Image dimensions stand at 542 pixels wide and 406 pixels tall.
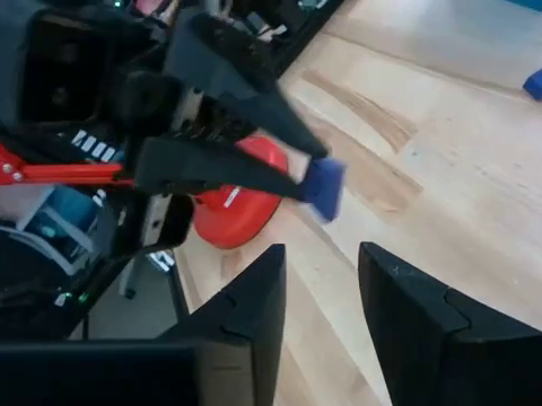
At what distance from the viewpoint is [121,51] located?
171 millimetres

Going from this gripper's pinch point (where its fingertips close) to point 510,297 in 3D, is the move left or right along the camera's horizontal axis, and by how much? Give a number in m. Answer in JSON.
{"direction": "right", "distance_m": 0.129}

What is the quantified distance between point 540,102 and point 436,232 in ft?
0.402

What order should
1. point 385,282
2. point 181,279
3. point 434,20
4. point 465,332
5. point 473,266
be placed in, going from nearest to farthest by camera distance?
point 465,332 → point 385,282 → point 473,266 → point 434,20 → point 181,279

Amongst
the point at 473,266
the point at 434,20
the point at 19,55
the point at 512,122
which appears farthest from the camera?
the point at 434,20

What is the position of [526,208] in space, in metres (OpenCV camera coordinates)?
(0.169, 0.003, 0.232)

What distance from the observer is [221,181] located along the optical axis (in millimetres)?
168

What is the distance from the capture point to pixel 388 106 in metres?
0.366

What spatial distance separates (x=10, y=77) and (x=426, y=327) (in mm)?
155

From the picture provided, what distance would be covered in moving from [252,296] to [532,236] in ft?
0.738

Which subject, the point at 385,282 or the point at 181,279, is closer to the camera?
the point at 385,282

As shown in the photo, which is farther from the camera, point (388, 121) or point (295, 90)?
point (295, 90)

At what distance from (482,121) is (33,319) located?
2.268 feet

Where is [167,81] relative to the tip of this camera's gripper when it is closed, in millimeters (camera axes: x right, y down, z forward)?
(-65, -74, 65)

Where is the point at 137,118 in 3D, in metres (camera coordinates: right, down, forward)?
(-0.062, -0.039, 0.176)

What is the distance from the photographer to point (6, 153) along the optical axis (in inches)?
16.91

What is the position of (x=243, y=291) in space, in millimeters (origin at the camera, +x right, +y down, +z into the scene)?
(-6, 18, 76)

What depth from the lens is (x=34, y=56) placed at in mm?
139

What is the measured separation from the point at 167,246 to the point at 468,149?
23.5 cm

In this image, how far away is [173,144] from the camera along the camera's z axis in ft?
0.555

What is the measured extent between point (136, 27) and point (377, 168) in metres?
0.238

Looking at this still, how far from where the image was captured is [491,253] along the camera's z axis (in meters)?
0.235

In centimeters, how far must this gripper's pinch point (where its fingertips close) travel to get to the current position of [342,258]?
22.0

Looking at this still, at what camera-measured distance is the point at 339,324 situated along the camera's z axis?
0.962 feet

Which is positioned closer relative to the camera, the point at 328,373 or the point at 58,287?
the point at 328,373

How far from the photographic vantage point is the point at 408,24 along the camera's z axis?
0.405 m

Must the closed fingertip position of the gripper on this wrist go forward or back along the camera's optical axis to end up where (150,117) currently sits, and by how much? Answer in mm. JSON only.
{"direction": "forward", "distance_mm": 71}
